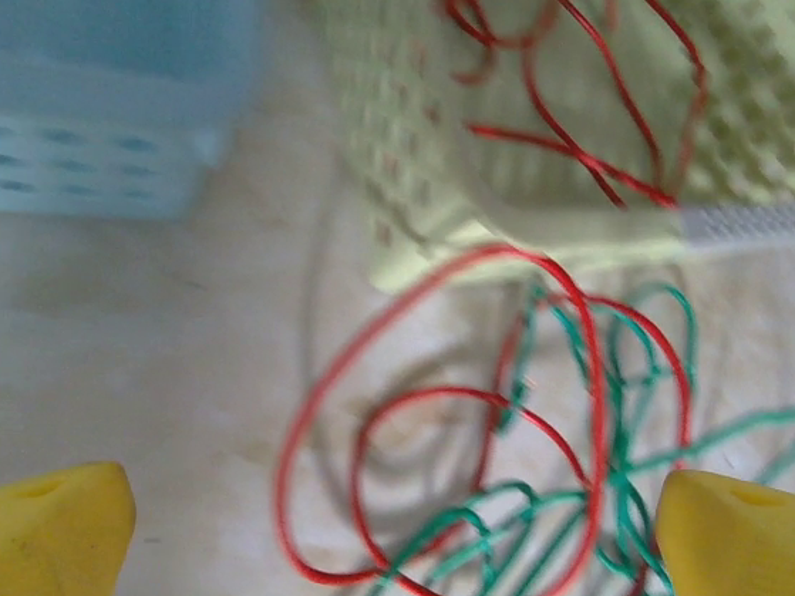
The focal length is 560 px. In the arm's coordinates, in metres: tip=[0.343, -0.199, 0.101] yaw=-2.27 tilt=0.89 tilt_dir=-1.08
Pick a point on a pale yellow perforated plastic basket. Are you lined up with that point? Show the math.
Pale yellow perforated plastic basket: at (764, 10)
Where the gripper would land if lowered straight down: (274, 494)
Gap right in the picture ≈ 0.194 m
Gap up in the picture ≈ 0.209 m
Picture right, in the arm's axes = (cos(yaw), sin(yaw)) = (cos(-2.27), sin(-2.27)) = (-0.644, -0.765)
Picture up, in the arm's axes = (-sin(yaw), cos(yaw)) = (0.765, -0.644)
Move = gap right * picture right + gap up * picture up = 0.194 * (-0.644, -0.765) + 0.209 * (0.765, -0.644) = (0.035, -0.283) m
New position = tip + move = (0.343, -0.199) + (0.035, -0.283) = (0.378, -0.482) m
Distance to move = sqrt(0.035^2 + (-0.283)^2) = 0.285 m
Lined up (within 0.02 m)? 0.285 >= 0.02, so no
